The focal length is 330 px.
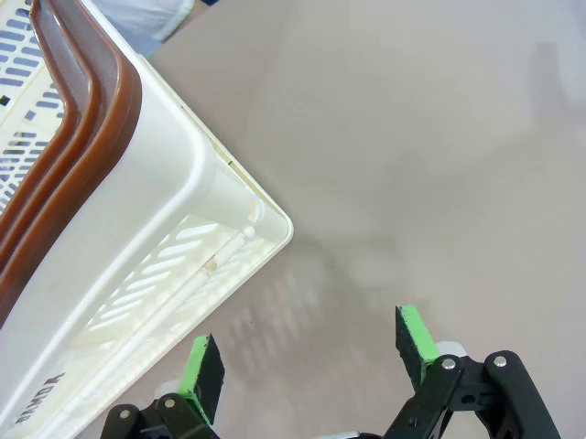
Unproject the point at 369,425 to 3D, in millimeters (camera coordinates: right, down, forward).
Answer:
(61, 161, 228)

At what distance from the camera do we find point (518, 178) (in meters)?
0.236

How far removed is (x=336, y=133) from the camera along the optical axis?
26.4cm

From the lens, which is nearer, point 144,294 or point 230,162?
point 144,294

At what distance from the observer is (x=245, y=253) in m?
0.205

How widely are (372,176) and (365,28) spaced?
0.496ft

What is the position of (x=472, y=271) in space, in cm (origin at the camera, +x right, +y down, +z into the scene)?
(14.1, 3.7, 23.4)

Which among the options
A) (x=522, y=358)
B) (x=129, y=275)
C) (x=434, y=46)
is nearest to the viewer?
(x=129, y=275)

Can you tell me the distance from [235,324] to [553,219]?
0.285 metres

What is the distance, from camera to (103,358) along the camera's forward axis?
16.2 cm

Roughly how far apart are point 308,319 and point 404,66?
232mm

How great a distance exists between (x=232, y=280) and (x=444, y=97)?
0.759ft

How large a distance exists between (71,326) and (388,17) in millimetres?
344

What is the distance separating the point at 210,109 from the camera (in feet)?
0.933

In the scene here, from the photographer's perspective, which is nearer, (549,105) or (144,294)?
(144,294)

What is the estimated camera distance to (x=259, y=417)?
0.789 feet

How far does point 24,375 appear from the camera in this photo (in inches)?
3.63

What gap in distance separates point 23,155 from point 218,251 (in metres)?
0.287

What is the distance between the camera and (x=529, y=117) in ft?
0.787

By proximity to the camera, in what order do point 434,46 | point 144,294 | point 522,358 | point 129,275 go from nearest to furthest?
point 129,275
point 144,294
point 522,358
point 434,46

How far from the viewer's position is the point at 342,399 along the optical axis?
23.4 cm

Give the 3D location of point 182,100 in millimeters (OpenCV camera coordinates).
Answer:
(-107, -120, 292)
